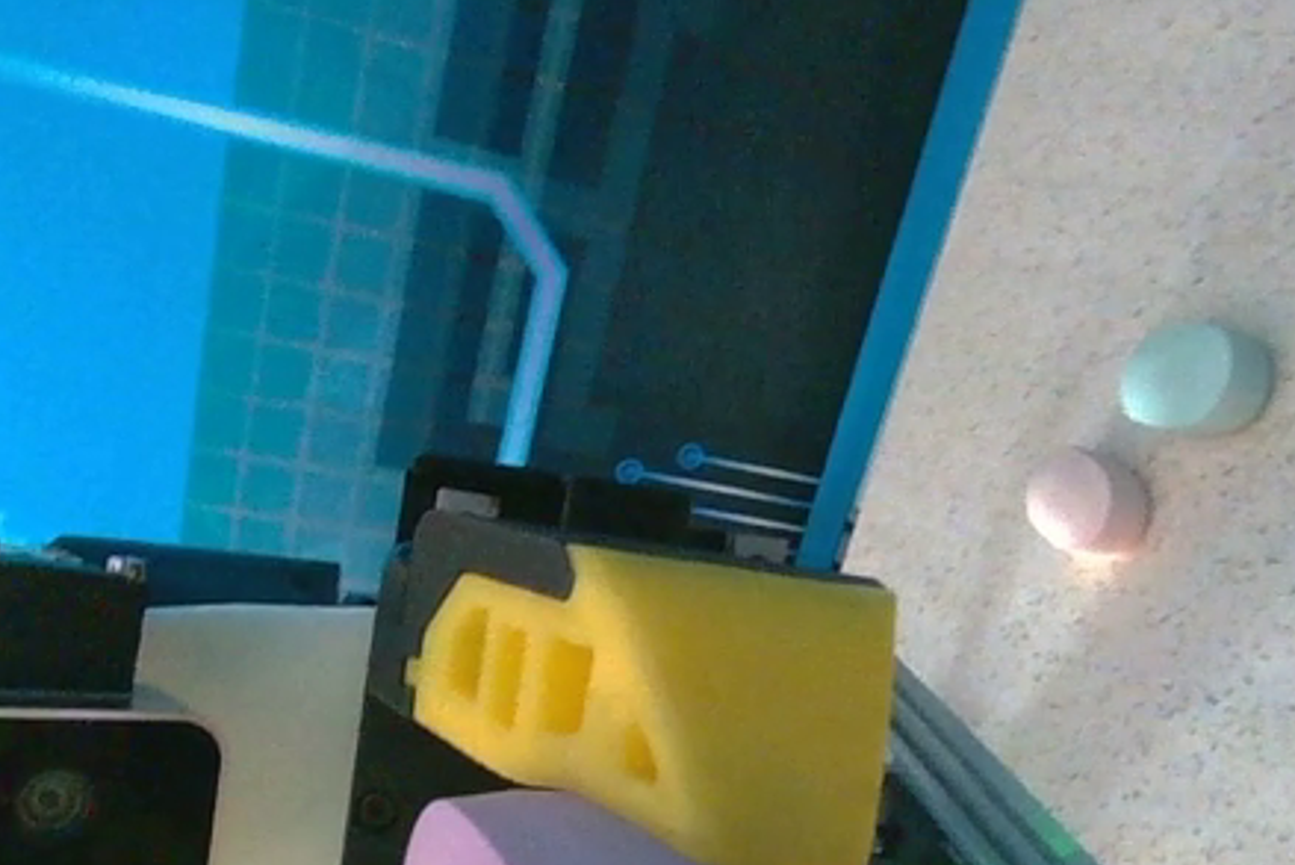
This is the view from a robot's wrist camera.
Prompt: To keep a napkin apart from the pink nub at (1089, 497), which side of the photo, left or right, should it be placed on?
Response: Left

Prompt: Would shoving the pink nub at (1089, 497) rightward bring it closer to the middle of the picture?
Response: No

